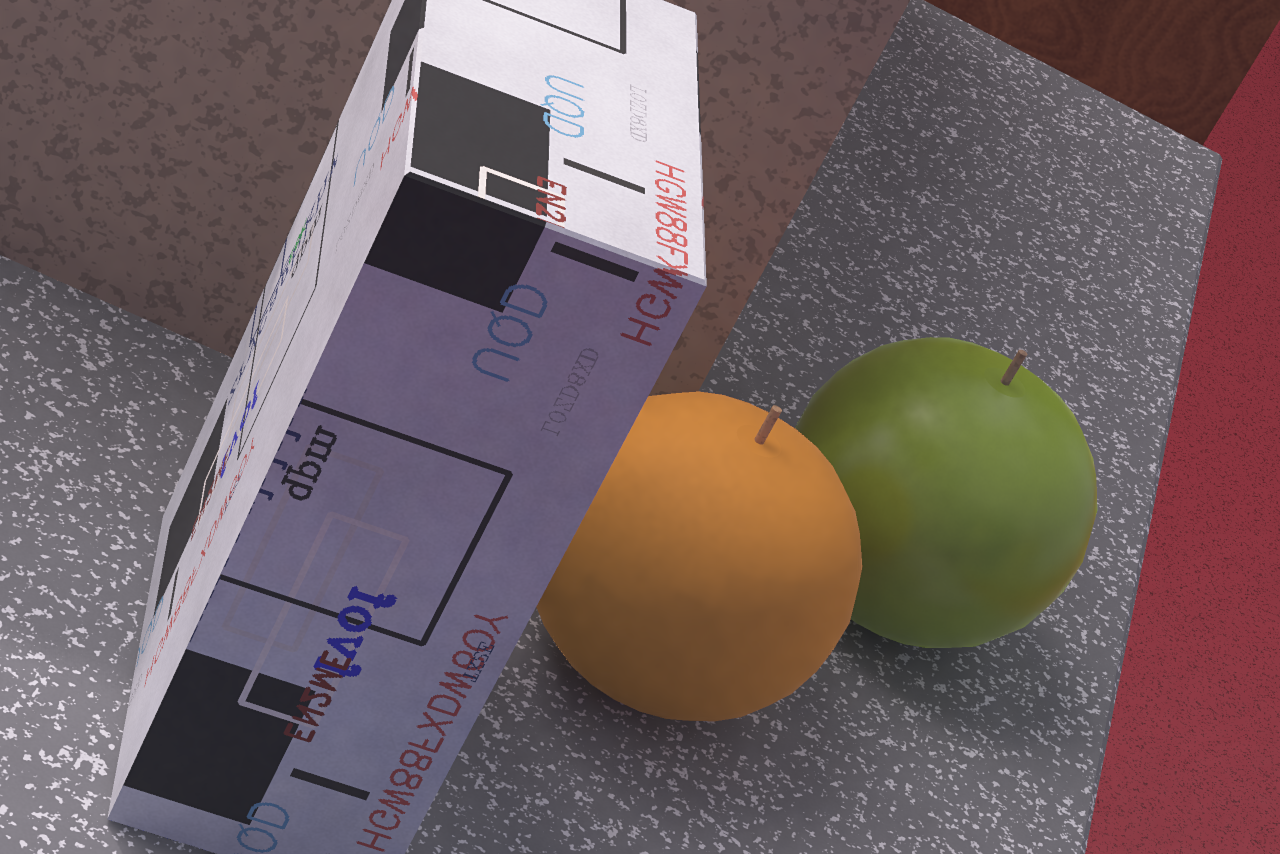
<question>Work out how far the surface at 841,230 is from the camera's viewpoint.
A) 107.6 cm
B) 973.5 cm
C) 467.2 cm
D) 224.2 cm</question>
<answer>A</answer>
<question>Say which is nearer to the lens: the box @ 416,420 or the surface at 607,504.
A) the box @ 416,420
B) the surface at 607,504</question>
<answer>A</answer>
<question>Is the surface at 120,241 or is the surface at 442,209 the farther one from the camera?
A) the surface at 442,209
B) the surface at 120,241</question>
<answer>B</answer>
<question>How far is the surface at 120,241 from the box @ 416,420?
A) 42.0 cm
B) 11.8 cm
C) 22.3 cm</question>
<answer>C</answer>
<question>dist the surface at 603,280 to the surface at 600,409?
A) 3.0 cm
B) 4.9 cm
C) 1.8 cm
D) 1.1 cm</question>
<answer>A</answer>
